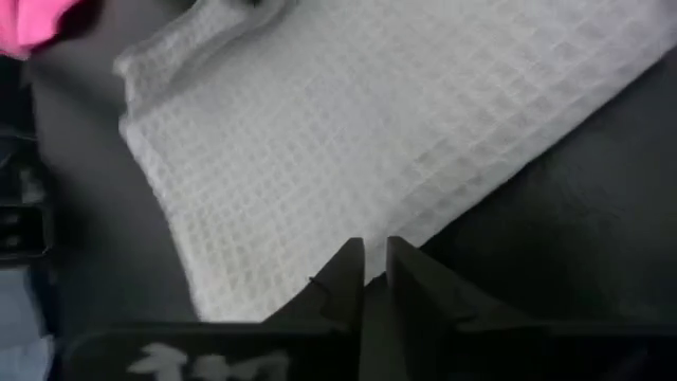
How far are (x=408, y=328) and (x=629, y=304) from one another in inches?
2.88

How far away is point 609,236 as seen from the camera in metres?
0.106

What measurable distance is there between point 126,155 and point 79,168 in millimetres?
61

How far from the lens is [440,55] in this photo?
0.437 feet

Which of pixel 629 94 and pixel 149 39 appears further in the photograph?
pixel 149 39

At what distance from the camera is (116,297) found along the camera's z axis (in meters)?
0.225

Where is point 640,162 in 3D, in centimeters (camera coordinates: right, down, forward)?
(9.2, -0.9, 10.4)

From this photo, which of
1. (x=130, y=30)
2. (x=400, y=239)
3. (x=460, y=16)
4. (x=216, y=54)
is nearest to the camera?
(x=400, y=239)

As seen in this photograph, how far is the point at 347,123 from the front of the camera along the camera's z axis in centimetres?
14.8

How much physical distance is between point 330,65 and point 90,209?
214 millimetres

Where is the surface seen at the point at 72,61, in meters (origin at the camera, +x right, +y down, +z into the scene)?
(-0.222, -0.109, 0.281)

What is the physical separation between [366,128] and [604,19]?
8.6 cm

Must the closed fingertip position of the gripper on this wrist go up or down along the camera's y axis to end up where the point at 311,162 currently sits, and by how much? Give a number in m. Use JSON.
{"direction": "up", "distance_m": 0.032}

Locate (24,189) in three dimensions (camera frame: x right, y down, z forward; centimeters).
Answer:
(-25.7, -0.3, 27.7)

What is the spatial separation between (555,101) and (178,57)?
0.631ft

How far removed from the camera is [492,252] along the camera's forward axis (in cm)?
12.1

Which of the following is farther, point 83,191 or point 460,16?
point 83,191

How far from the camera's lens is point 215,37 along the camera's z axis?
0.189 metres

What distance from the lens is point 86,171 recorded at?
0.842 feet

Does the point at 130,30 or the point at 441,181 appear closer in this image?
the point at 441,181

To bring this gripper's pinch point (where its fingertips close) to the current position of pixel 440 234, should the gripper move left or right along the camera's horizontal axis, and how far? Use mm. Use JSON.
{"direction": "right", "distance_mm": 28}

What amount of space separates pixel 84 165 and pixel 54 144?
54mm

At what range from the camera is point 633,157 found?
0.105 metres

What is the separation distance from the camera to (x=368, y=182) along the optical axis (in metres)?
0.139

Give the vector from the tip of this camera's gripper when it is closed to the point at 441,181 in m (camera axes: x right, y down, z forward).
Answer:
(0.027, -0.023, 0.017)

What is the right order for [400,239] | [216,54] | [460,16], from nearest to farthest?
1. [400,239]
2. [460,16]
3. [216,54]

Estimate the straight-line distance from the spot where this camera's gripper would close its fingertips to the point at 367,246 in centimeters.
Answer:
2.8
